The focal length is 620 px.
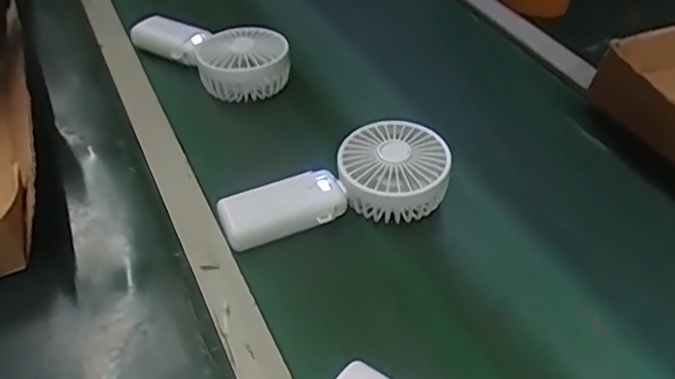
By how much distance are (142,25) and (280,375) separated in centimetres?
41.0

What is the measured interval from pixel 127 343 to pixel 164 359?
2.7 centimetres

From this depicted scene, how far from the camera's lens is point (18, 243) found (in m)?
0.400

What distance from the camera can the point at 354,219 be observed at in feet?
1.635

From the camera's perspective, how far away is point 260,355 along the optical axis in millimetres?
416

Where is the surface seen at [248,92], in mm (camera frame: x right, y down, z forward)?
(-88, -97, 622)

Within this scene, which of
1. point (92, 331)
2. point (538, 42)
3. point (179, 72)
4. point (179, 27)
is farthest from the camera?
point (538, 42)

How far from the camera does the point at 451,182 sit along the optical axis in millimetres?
507

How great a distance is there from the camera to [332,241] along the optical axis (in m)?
0.500

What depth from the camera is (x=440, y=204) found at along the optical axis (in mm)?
504

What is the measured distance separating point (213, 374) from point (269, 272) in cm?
13.2

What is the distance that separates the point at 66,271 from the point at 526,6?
2.058ft

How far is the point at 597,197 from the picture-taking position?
1.697 ft

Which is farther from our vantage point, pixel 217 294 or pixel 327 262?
pixel 327 262

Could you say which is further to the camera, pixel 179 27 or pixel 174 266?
pixel 179 27

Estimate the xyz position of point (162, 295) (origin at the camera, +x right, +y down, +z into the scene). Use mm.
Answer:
(-116, 71, 415)

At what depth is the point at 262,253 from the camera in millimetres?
486

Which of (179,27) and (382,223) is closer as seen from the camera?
(382,223)

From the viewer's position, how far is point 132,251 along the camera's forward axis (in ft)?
1.431

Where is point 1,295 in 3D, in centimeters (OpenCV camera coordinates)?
(-22.9, 7.2, 42.5)

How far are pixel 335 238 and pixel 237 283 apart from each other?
0.323 feet

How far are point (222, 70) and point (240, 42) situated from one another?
0.185ft

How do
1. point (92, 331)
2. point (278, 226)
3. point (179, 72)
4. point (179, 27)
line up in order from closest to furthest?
point (92, 331)
point (278, 226)
point (179, 27)
point (179, 72)
